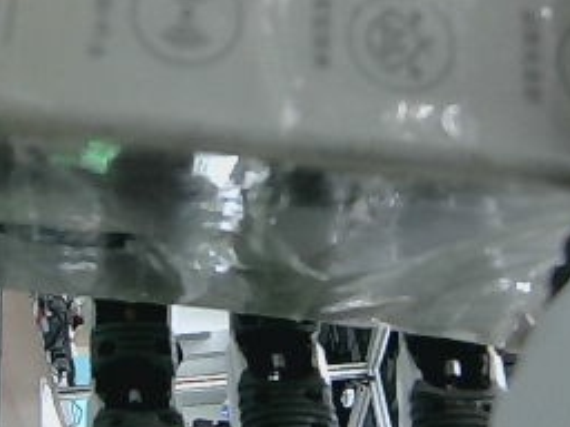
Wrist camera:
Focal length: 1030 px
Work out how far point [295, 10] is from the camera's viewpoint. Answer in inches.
3.9 in
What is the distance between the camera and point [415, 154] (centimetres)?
9.8 cm
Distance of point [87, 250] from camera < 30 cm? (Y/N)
Y
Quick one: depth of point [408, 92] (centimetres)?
9.8 cm
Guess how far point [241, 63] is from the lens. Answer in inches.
3.8 in
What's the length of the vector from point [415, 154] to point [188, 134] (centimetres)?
2.1 cm
